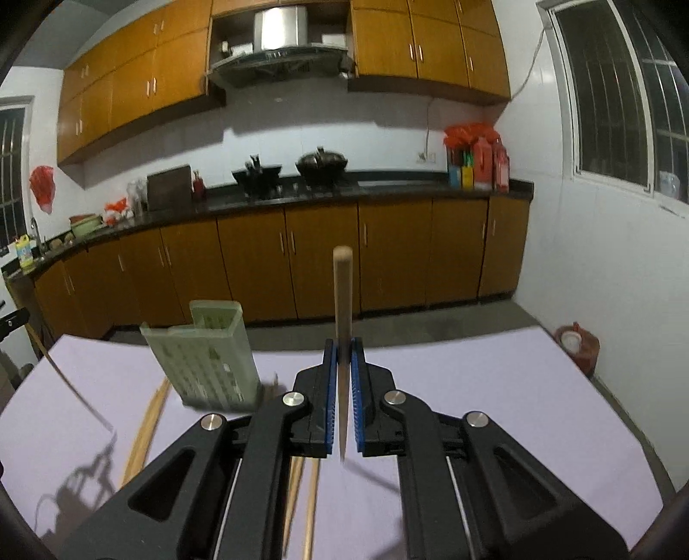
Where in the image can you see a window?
(620, 94)

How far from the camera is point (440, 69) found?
4.017 ft

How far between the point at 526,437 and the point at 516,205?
1625 millimetres

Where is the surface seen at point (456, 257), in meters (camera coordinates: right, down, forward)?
(0.686, -0.137, 1.533)

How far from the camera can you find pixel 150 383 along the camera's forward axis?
0.351 m

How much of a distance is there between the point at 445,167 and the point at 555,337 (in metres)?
1.473

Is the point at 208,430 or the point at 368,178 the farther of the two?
the point at 368,178

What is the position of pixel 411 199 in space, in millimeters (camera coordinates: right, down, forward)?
(366, -437, 1372)

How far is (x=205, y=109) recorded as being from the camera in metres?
1.462

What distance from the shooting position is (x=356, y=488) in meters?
0.225

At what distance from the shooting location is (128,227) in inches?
49.28

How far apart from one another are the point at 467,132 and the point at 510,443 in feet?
6.851

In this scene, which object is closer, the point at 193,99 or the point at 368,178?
the point at 193,99

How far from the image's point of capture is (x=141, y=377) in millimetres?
360

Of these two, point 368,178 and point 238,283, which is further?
point 368,178

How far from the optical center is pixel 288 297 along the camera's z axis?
1.540 metres

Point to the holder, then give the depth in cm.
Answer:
[207, 357], 27.5 cm

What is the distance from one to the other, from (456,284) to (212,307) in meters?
1.579

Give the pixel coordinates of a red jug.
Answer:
(577, 344)

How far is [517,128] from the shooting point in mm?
1359
